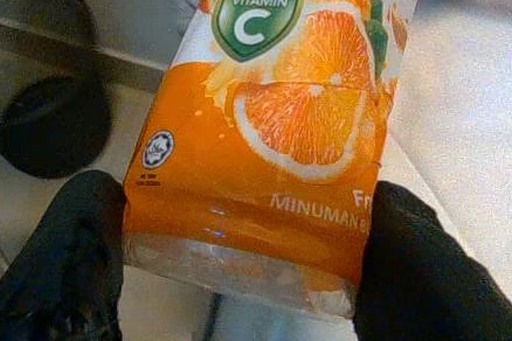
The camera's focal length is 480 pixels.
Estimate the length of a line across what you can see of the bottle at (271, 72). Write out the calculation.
Actual size ≈ 4.5 cm
Edges: (178, 50), (392, 102)
Size in the image = sqrt((392 - 178)^2 + (102 - 50)^2) = 220 px
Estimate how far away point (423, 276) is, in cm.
6.8
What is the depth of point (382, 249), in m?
0.079
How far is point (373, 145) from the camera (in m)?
0.086
